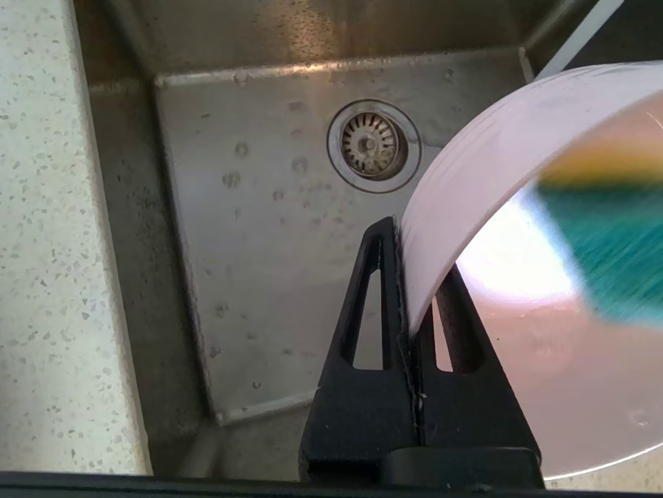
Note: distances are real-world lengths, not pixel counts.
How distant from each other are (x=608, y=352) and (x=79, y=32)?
0.34 meters

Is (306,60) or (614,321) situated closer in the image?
(614,321)

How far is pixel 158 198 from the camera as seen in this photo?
0.44 meters

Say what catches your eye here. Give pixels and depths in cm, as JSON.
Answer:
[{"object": "bowl", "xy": [601, 387], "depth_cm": 15.8}, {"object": "drain strainer", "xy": [371, 145], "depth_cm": 54.1}]

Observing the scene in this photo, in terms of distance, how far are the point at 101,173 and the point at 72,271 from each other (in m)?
0.06

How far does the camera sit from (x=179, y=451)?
32.9 cm

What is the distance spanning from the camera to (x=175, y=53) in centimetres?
47.6

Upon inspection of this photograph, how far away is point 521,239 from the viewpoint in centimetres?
15.4

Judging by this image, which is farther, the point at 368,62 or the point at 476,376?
the point at 368,62

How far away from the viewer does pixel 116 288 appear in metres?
0.27

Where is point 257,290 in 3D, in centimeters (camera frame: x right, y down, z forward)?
(-7.9, 4.4, 48.7)

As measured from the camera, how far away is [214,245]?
486 millimetres

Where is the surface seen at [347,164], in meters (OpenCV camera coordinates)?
(0.020, -0.100, 0.531)

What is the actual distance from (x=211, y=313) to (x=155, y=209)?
12.2 cm

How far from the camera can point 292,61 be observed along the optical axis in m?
0.53

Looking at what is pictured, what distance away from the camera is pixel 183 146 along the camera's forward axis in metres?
0.50

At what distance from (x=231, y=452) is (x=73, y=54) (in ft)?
1.14

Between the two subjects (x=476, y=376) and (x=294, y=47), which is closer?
(x=476, y=376)
